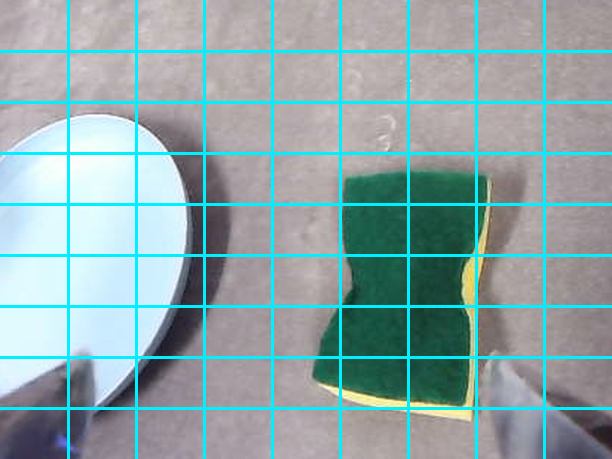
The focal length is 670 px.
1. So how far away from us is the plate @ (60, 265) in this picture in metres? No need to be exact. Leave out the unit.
0.41
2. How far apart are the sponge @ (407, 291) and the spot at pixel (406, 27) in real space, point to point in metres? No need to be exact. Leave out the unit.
0.17
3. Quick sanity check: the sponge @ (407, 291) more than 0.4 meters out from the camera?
No.
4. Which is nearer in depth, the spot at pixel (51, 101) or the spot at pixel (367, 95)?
spot at pixel (367, 95)
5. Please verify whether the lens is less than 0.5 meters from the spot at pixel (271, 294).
Yes.
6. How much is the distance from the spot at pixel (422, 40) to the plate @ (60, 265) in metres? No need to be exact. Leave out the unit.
0.25
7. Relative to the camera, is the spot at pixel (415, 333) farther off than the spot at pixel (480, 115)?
No.
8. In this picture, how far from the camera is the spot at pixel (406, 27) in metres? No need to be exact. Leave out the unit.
0.37
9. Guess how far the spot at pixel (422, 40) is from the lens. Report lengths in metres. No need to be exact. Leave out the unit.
0.37
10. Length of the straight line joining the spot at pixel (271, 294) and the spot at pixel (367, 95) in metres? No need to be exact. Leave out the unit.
0.12
